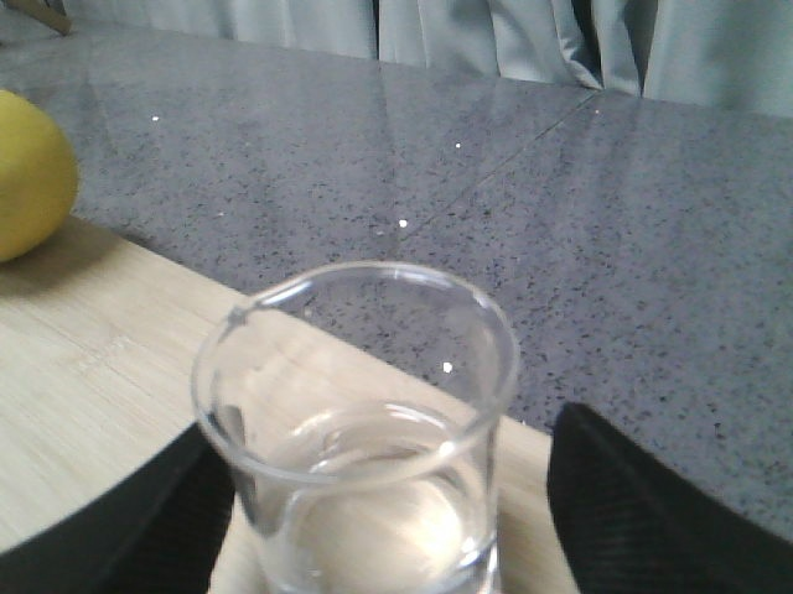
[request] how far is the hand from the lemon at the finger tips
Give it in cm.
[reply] about 17.1 cm
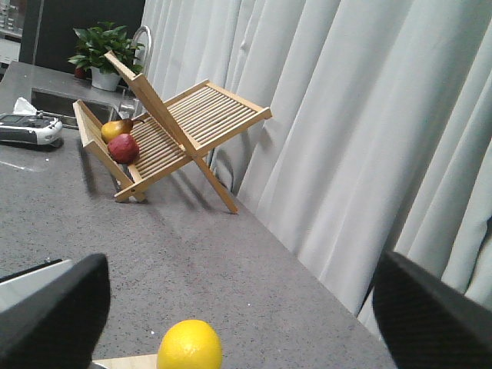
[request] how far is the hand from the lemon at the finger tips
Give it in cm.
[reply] about 28.7 cm
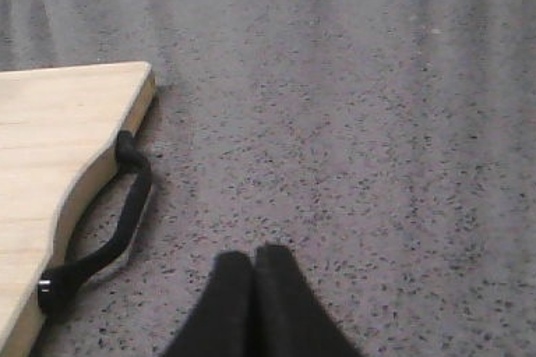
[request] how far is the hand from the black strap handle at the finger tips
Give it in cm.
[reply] about 13.0 cm
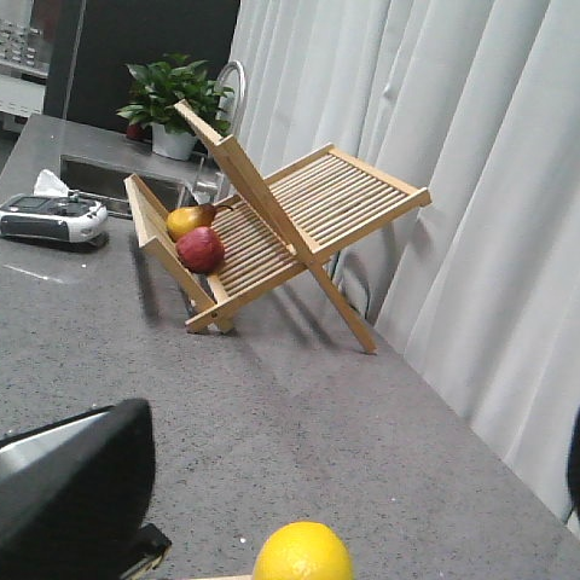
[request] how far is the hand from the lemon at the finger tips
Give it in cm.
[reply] about 29.7 cm
